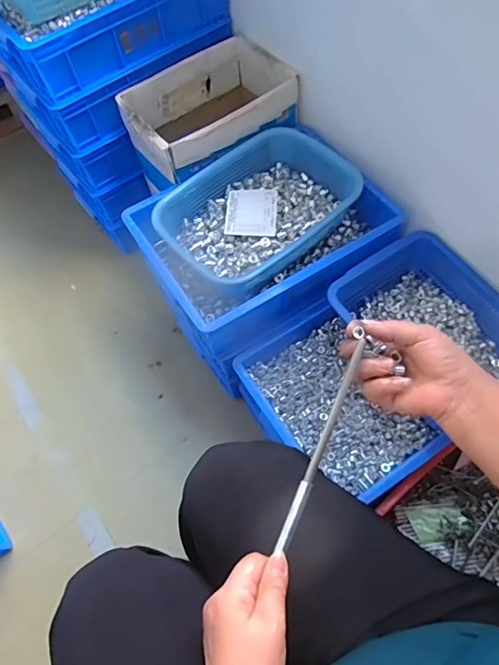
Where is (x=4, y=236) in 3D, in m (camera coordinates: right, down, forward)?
(-0.686, -0.270, 1.264)

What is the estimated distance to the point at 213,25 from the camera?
91.9cm

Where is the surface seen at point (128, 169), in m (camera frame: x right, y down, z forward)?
(-0.262, -0.354, 0.977)

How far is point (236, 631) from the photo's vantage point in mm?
342

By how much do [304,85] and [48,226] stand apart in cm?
82.0

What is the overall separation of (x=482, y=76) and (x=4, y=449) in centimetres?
104.6

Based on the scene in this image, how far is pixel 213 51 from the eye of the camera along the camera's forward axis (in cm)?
91.6

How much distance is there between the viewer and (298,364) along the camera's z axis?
0.813 meters

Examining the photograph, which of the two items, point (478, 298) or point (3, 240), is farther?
point (3, 240)

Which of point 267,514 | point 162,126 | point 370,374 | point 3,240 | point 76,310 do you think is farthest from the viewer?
point 3,240

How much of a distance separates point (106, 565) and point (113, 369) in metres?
0.584

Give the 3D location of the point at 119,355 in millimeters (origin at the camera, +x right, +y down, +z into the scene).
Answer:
(-294, 52, 1018)

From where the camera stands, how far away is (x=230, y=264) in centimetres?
76.5

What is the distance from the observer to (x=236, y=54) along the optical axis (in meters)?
0.944

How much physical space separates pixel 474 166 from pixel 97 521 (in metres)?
0.880

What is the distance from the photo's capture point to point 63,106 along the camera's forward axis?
81.6cm

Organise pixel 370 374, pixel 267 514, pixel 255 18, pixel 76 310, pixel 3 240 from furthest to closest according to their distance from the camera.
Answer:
pixel 3 240 > pixel 76 310 > pixel 255 18 > pixel 267 514 > pixel 370 374

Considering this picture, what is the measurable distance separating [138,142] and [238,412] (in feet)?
1.855

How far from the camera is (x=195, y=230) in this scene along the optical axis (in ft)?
2.706

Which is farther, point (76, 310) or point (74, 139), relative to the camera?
point (76, 310)

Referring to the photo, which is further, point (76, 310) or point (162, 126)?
point (76, 310)

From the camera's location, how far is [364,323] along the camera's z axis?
43.3 cm

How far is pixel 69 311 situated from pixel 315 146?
67.4cm
